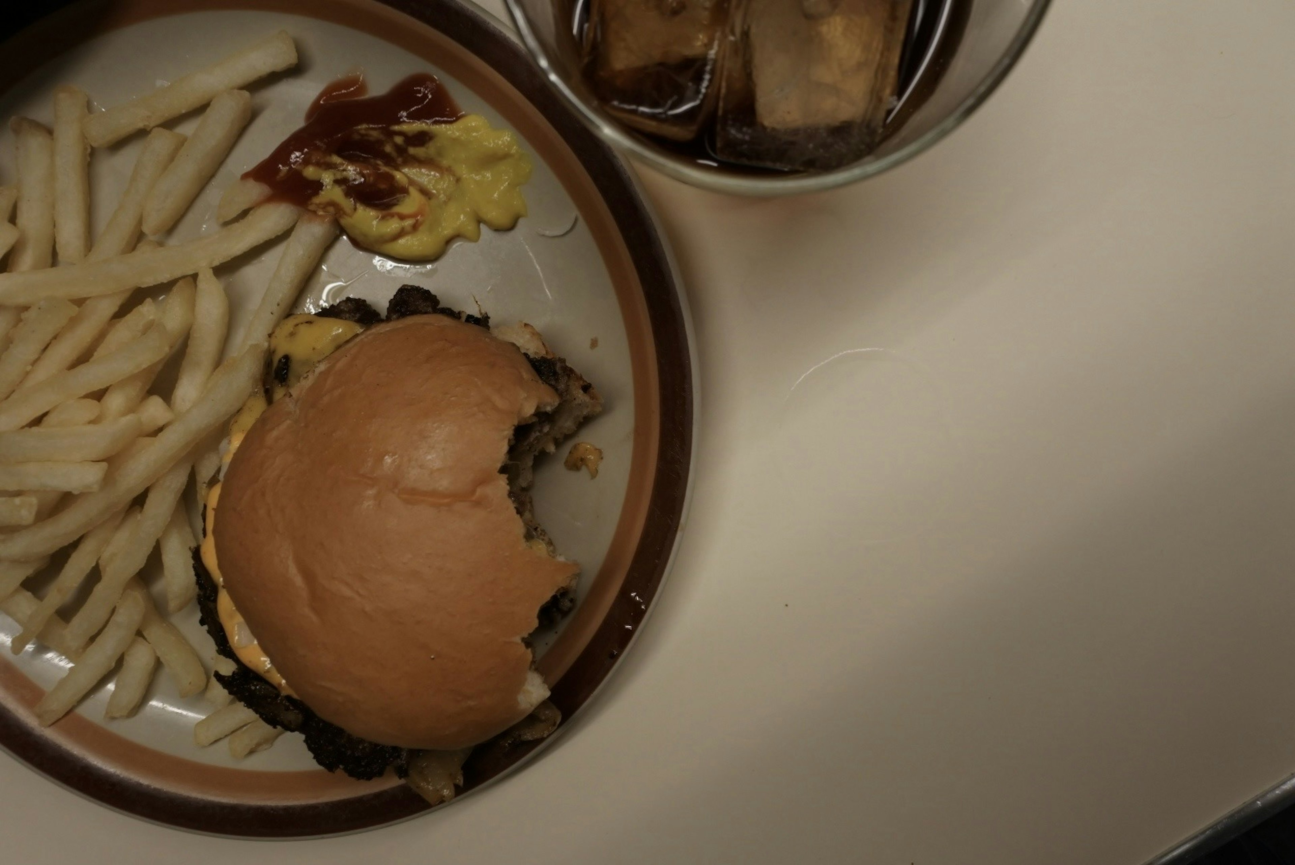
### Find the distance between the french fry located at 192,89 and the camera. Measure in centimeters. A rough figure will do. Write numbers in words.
Thirty centimetres.

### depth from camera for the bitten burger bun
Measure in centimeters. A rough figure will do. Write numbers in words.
Twenty-five centimetres.

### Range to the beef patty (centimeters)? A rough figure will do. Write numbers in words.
Twenty-nine centimetres.

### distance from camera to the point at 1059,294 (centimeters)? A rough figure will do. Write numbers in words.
Thirty-one centimetres.

